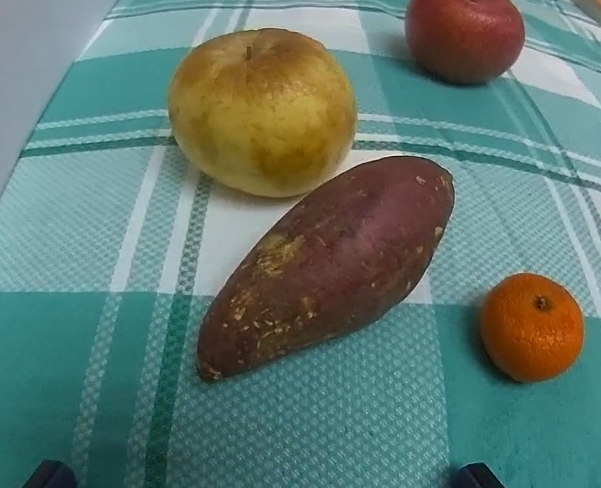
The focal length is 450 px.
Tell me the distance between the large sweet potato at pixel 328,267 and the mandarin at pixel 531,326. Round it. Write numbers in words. six centimetres
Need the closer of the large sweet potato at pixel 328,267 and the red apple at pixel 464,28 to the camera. the large sweet potato
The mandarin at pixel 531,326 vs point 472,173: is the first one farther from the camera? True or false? false
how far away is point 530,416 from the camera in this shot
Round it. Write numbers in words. twelve centimetres
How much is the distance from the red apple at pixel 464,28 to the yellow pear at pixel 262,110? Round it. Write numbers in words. fourteen centimetres
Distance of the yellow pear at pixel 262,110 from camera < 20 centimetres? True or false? true
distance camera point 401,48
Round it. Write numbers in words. twenty-six centimetres
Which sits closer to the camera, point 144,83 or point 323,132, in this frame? point 323,132
